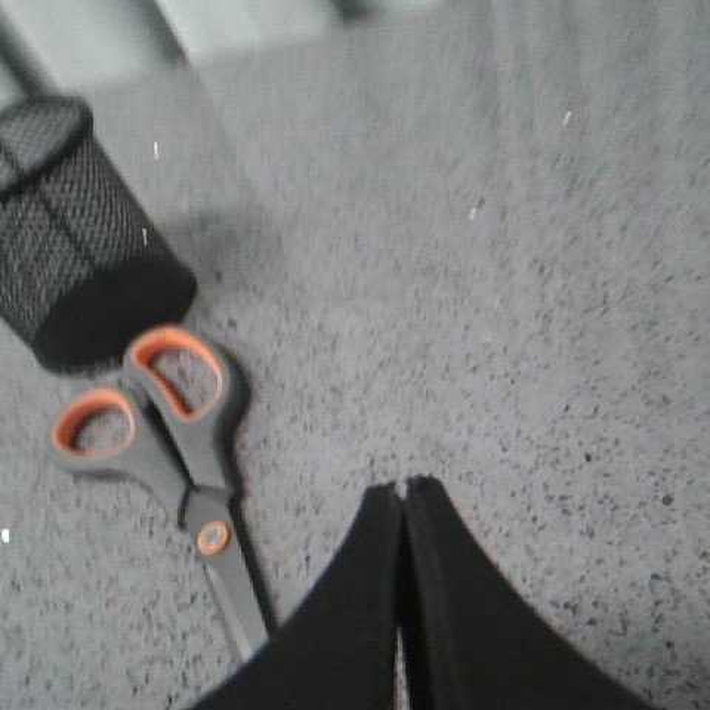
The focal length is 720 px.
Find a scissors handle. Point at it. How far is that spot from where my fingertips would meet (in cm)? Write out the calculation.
Where the fingertips would meet: pixel (412, 536), depth: about 11.7 cm
Scissors handle: pixel (200, 429), depth: about 27.8 cm
Ahead = object depth - fingertip depth = 27.8 - 11.7 = 16.1 cm
Right of the fingertips: about -8.0 cm
Down from the fingertips: about 0.3 cm
Total distance = sqrt(ahead^2 + right^2 + down^2) = sqrt(16.1^2 + (-8.0)^2 + 0.3^2) = 18.0 cm
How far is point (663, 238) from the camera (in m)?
0.294
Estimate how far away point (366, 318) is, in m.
0.311
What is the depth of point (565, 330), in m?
0.275
